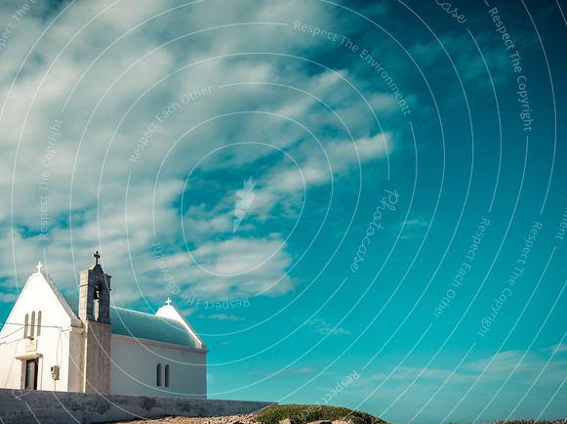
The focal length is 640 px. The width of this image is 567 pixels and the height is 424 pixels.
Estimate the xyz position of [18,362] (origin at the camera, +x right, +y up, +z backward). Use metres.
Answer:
(-15.76, -8.96, -37.09)

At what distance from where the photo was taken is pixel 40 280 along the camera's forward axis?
37910 mm

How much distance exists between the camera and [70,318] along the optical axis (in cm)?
3518

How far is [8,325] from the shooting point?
126 ft

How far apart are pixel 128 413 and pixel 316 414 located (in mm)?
8797

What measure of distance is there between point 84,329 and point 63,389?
11.3 feet

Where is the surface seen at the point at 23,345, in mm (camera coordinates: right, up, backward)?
(-15347, -7883, -36994)

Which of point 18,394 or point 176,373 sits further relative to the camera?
point 176,373

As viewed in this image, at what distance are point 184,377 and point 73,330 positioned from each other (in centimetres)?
1051

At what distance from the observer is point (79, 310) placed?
118 ft

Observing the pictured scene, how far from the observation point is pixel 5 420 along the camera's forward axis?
2314 centimetres

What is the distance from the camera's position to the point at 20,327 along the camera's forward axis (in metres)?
37.7

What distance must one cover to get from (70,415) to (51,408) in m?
1.00

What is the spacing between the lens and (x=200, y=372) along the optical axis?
4448cm

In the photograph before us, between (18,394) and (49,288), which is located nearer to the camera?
(18,394)

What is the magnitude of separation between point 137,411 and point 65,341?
311 inches

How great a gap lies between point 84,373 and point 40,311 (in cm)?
511

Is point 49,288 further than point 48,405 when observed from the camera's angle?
Yes

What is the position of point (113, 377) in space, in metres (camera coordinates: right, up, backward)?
(-9.95, -9.71, -36.93)

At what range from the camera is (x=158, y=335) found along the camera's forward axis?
42.3 metres

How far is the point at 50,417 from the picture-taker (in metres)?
25.2
